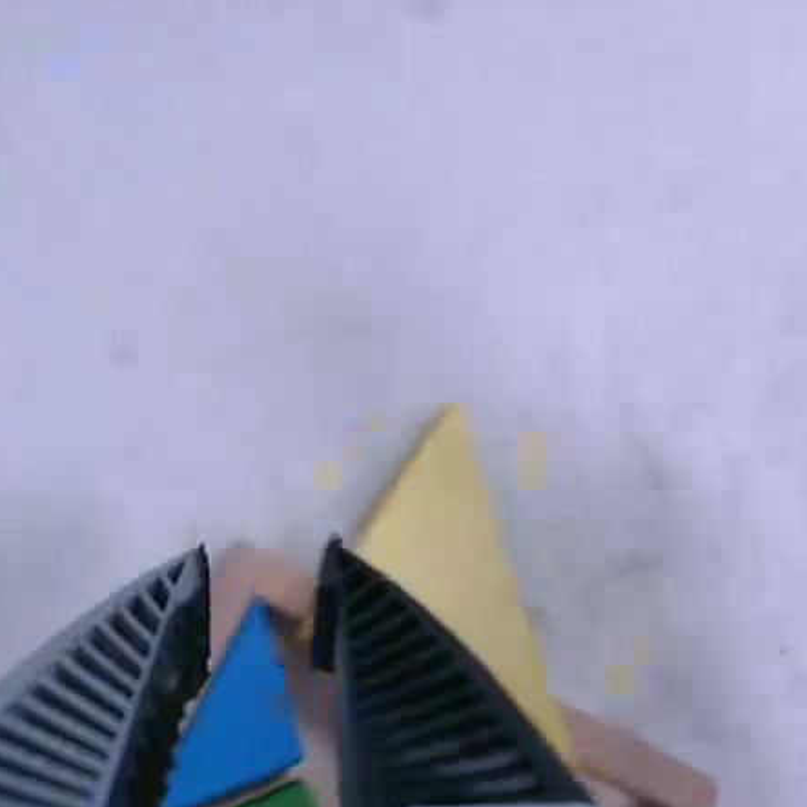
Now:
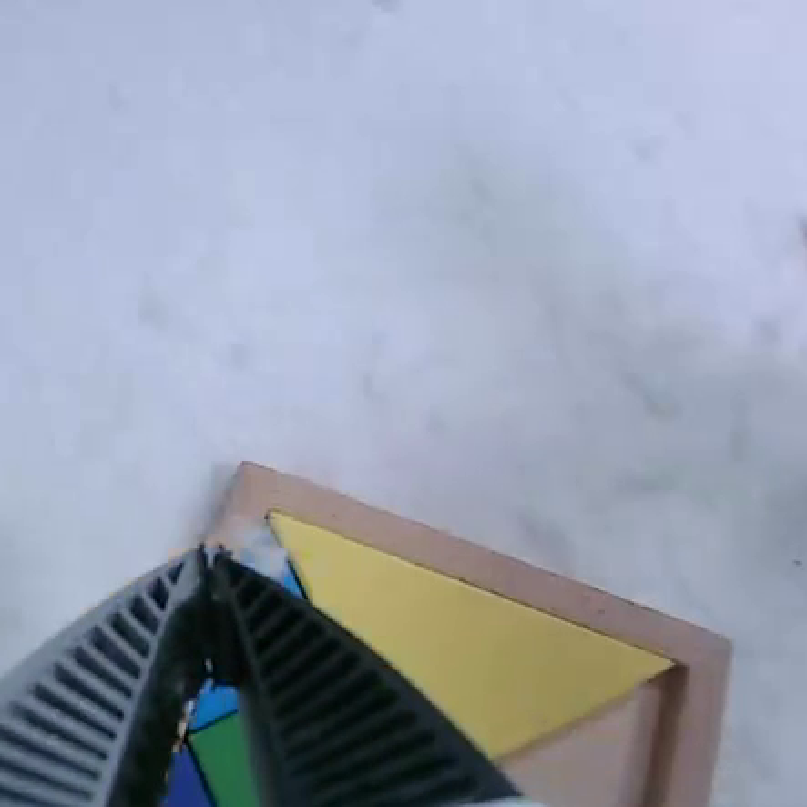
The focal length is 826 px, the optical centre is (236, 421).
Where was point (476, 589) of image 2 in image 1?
hidden
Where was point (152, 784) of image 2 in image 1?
on the gripper
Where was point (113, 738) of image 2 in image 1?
on the gripper
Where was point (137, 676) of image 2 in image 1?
on the gripper
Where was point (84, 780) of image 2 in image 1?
on the gripper
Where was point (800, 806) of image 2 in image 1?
out of view
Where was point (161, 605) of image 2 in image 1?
on the gripper
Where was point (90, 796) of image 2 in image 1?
on the gripper
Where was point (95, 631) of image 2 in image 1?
on the gripper
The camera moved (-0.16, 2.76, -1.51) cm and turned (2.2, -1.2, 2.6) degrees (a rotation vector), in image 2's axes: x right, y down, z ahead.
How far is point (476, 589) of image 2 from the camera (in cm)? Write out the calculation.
Match in image 1: hidden, so can't triangulate
Depth by eye ≈ 17.8 cm
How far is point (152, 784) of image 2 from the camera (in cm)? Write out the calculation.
Match in image 1: it moves with the camera, so can't triangulate
Depth by eye ≈ 9.7 cm
